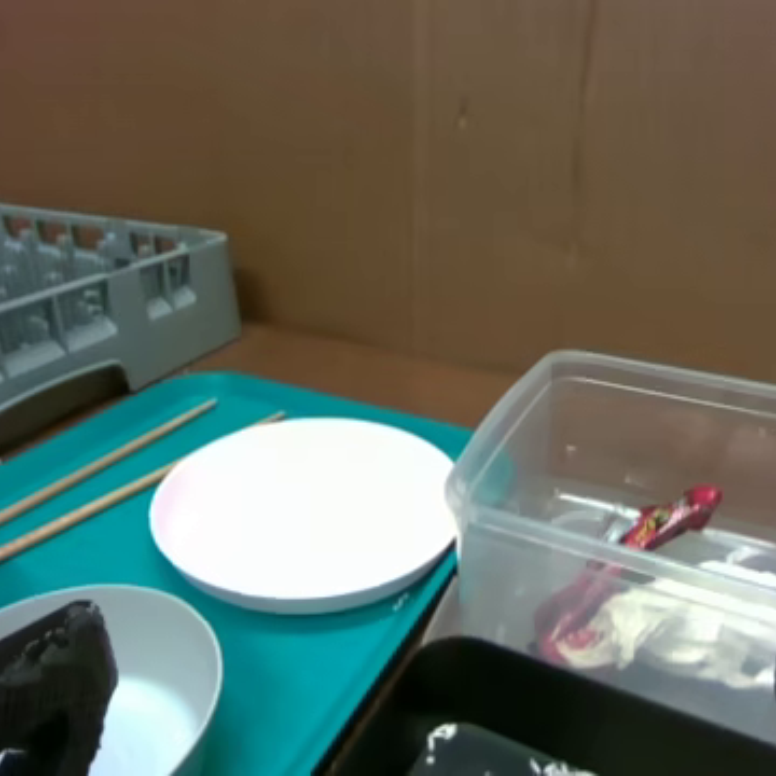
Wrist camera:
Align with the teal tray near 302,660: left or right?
left
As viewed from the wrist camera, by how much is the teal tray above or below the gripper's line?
down: 18.3 centimetres
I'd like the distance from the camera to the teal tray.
32.8 centimetres
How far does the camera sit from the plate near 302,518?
42.0 centimetres
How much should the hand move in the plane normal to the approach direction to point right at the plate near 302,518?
left: 8.6 centimetres, then down: 17.6 centimetres
